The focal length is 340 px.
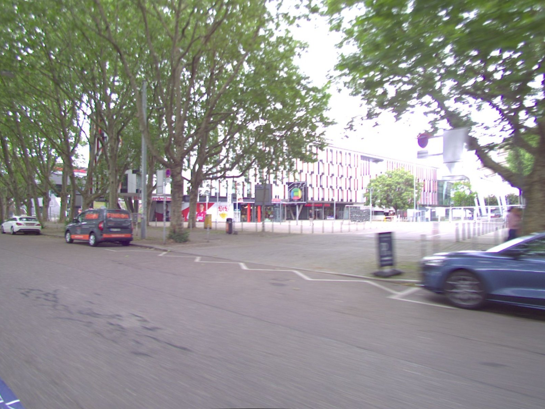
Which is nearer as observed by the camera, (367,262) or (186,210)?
(367,262)

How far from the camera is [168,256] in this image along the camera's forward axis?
1280cm

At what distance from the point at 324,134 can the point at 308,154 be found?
13.5ft

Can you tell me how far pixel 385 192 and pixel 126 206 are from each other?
53546 millimetres

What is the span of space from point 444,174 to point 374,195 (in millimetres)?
67031

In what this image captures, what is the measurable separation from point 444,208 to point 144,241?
5524 centimetres

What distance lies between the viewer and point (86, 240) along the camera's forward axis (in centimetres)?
1565

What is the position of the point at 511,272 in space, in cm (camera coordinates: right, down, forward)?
(379, 105, 564)

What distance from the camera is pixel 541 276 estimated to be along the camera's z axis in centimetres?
542

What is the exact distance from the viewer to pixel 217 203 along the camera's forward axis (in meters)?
56.8

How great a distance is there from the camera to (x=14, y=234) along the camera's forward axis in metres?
24.0

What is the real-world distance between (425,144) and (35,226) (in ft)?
87.4

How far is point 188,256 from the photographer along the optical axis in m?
13.1

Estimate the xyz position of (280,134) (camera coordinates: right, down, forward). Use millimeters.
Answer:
(627, -5604, 28231)

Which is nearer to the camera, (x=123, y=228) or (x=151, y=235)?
(x=123, y=228)

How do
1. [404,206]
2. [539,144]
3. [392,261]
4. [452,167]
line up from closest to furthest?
[452,167] < [392,261] < [539,144] < [404,206]

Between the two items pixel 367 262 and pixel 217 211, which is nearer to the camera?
pixel 367 262

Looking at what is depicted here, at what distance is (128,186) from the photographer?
5354 cm

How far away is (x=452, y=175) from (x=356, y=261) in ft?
14.3

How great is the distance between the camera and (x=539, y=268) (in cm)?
540

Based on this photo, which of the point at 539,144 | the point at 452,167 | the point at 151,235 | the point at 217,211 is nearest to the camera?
the point at 452,167

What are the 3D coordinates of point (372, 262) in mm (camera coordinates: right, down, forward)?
(3291, 1860, 11471)

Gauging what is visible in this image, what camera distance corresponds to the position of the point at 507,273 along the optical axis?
567cm
